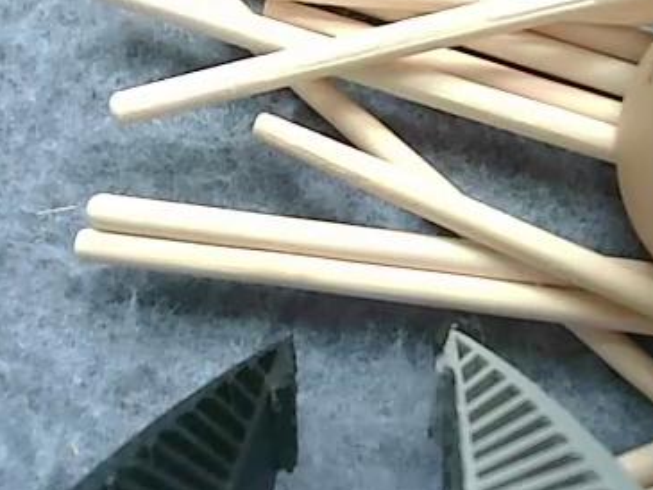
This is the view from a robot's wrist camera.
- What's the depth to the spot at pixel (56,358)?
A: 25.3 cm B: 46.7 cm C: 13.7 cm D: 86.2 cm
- C: 13.7 cm
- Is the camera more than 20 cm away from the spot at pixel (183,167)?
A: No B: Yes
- A: No
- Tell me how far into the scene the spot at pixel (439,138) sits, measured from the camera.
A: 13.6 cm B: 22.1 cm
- A: 13.6 cm
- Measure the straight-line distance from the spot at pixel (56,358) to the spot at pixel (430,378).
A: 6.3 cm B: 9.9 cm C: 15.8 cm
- A: 6.3 cm
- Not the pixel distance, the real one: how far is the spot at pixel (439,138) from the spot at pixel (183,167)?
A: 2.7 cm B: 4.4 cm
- B: 4.4 cm
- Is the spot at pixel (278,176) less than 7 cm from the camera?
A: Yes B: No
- B: No
